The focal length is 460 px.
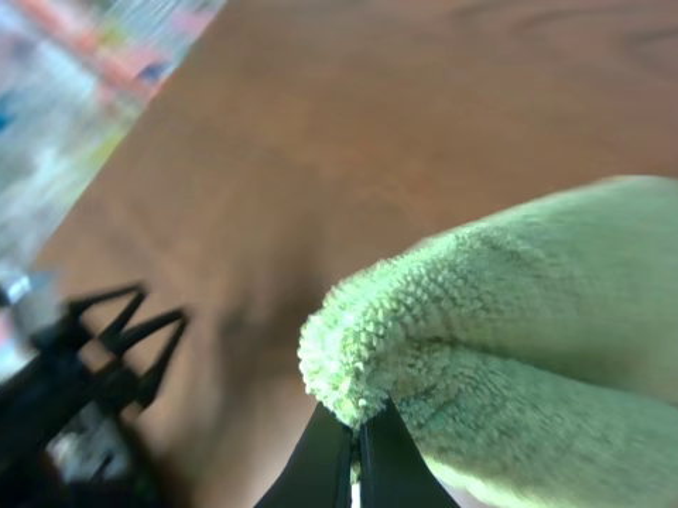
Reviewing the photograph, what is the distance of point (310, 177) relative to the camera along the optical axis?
0.566 meters

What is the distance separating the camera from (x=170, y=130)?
78.1 centimetres

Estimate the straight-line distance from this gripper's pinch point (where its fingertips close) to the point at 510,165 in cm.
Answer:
39.5

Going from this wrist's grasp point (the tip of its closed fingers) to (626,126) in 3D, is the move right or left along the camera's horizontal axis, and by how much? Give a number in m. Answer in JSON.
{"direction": "right", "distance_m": 0.250}

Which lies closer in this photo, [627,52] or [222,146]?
[627,52]

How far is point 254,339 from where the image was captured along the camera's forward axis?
0.513 m

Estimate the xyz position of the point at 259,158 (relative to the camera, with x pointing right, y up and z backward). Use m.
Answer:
(-0.109, 0.131, -0.630)

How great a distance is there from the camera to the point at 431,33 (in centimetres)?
55.6

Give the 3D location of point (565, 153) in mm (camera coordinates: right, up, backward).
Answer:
(207, 92, -411)

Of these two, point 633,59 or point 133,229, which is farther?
point 133,229

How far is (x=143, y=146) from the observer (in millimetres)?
805

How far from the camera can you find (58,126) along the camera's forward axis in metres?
1.115

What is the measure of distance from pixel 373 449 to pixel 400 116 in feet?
1.653

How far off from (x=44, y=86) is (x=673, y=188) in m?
1.240

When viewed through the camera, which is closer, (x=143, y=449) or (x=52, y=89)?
(x=143, y=449)

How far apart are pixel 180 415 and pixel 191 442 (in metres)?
0.037

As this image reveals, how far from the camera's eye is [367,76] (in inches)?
22.94

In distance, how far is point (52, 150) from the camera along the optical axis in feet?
3.722

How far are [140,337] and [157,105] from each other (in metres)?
0.607

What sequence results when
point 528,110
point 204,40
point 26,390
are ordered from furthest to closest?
point 204,40 → point 528,110 → point 26,390

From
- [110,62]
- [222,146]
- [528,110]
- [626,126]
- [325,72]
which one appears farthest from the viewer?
[110,62]

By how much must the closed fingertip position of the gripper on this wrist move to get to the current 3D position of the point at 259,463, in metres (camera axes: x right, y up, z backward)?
(-0.080, -0.171, -0.355)

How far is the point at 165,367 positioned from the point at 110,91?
0.949 metres

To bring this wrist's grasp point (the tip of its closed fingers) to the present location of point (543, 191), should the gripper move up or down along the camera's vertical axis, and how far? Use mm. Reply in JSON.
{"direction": "up", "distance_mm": 91}

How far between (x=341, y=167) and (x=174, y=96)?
440 millimetres

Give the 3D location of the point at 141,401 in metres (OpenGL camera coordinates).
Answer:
(-0.157, -0.118, -0.369)

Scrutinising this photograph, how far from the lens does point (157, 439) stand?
53.0 centimetres
